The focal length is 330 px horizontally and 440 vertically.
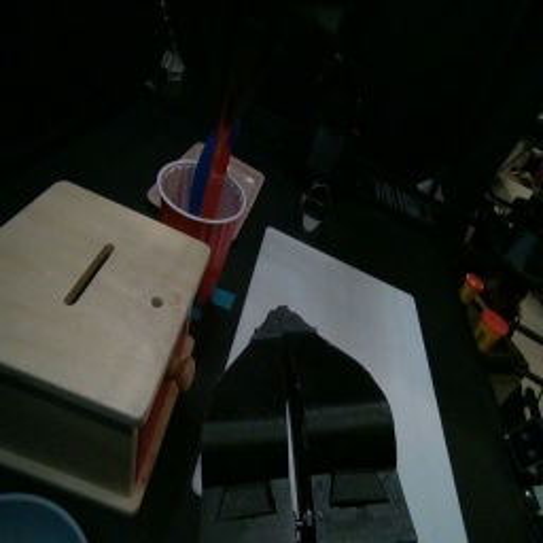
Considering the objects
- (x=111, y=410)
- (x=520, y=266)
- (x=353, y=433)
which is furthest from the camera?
(x=520, y=266)

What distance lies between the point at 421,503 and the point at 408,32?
0.72 metres

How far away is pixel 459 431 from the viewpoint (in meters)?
0.42

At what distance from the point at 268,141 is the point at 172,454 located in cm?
75.1

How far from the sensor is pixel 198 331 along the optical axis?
1.288ft

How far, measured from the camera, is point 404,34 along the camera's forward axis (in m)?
0.74

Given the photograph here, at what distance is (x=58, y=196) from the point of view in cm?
28.7

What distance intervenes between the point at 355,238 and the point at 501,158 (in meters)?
0.46

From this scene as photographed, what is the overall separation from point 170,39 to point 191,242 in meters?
0.69

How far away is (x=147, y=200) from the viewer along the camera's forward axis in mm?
516

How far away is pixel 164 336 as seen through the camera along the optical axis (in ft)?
0.77

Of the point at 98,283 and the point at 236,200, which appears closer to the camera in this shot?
the point at 98,283

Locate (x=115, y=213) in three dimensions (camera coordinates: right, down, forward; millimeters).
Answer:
(-139, -41, 297)

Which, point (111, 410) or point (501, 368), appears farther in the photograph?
point (501, 368)

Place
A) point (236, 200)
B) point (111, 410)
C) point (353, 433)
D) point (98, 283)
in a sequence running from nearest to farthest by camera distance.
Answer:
point (353, 433), point (111, 410), point (98, 283), point (236, 200)

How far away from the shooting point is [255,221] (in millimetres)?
567

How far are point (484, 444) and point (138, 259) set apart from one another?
44.5 centimetres

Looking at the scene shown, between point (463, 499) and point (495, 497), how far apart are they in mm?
47

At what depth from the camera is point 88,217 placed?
283mm

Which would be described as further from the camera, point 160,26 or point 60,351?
point 160,26

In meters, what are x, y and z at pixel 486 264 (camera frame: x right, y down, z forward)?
(0.494, -0.018, 0.756)

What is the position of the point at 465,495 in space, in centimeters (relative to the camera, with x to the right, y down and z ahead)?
(21.7, 18.5, 36.7)

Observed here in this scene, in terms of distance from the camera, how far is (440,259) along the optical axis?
2.294 ft
